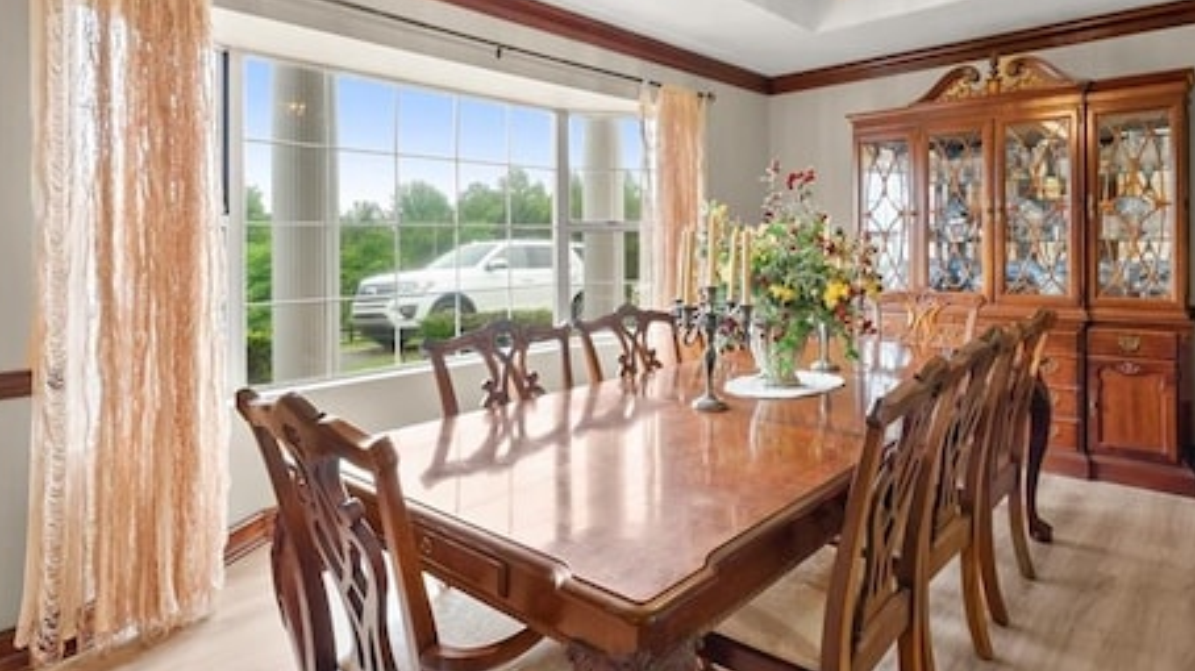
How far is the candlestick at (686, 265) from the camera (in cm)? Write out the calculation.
Endpoints: (689, 226), (683, 302)
Physical size: about 22.6 cm
Size in pixels = sqrt((689 - 683)^2 + (302 - 226)^2) = 76 px
Focal length: about 740 px
Depth = focal length * physical size / size in pixels = 740 * 22.6 / 76 = 220.1 cm
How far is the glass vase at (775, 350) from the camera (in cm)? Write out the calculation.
Endpoints: (777, 322), (777, 387)
Physical size: about 20.0 cm
Size in pixels = 387 - 322 = 65 px
Depth = focal length * physical size / size in pixels = 740 * 20.0 / 65 = 227.7 cm
